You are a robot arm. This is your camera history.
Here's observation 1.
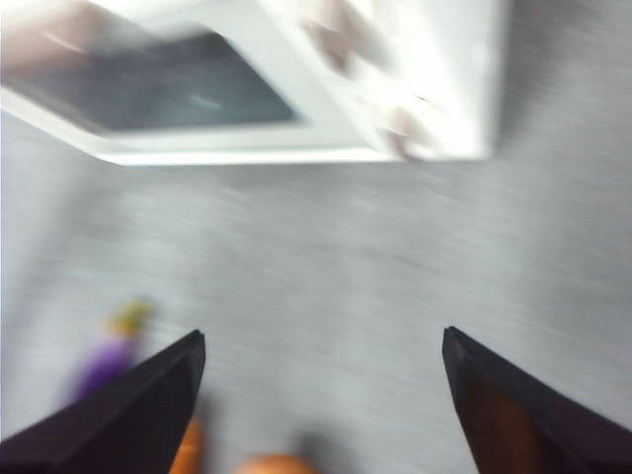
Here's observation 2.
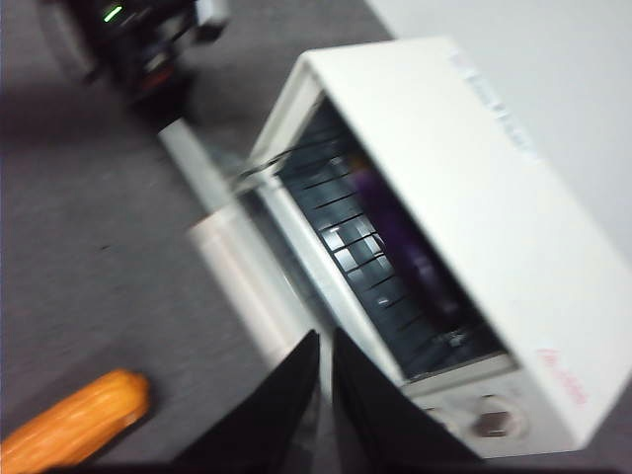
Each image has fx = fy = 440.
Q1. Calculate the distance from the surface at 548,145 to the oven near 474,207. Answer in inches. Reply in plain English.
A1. Roughly 16.5 inches.

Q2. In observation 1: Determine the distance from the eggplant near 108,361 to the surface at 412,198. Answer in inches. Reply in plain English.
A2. ~11.9 inches

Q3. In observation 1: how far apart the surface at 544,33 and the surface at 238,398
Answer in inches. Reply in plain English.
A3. Estimated: 13.1 inches.

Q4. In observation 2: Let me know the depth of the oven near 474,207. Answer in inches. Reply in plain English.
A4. I'd say 14.5 inches.

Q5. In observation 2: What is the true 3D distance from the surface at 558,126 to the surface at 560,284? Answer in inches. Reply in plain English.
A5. I'd say 15.9 inches.

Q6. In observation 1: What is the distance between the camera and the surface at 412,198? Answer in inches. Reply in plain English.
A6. Maybe 12.2 inches.

